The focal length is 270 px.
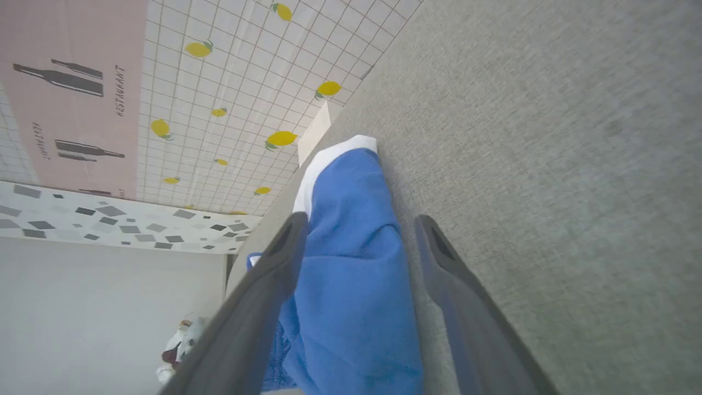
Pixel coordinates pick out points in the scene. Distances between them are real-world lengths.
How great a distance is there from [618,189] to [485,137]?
60 mm

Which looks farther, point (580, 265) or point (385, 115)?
point (385, 115)

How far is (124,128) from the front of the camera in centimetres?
81.4

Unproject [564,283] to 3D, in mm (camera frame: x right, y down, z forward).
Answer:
(81, 33, 101)

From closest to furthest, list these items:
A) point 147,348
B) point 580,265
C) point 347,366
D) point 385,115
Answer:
point 580,265
point 347,366
point 385,115
point 147,348

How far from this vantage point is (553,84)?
0.117 metres

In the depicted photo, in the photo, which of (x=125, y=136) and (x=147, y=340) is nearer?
(x=125, y=136)

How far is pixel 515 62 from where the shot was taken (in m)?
0.134

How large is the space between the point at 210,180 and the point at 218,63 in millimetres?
535

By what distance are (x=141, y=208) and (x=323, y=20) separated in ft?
3.658

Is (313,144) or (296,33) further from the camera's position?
(313,144)

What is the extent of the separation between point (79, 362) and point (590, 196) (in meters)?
2.231

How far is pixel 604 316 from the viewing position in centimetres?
9.0

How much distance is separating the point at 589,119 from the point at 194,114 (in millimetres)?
938

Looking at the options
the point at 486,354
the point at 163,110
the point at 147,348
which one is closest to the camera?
the point at 486,354

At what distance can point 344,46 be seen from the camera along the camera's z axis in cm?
71.6

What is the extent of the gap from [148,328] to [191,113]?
5.154ft

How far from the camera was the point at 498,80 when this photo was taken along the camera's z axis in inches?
5.52

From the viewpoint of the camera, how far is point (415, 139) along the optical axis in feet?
0.603

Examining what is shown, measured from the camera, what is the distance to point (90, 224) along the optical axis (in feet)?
3.949

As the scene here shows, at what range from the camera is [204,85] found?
745mm

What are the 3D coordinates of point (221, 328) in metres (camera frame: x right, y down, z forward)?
(-0.030, 0.030, 0.061)

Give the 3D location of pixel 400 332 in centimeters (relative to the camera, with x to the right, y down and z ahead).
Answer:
(2.4, 6.5, 13.0)
